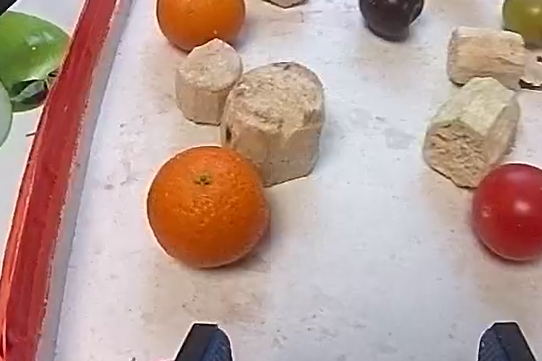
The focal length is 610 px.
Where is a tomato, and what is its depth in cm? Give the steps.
Pixel: (519, 208)
Edge pixels: (520, 163), (520, 260)
Apparent size = 260 - 163 = 97 px
Actual size ~ 3.1 cm
Distance from the camera = focal length * actual size / apparent size = 610 * 3.1 / 97 = 19.5 cm
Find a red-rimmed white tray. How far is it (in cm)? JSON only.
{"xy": [353, 320], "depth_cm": 18.5}
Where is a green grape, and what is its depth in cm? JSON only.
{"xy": [530, 15], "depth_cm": 25.9}
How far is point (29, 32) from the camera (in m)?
0.230
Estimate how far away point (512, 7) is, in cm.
26.3
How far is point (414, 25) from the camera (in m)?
0.266
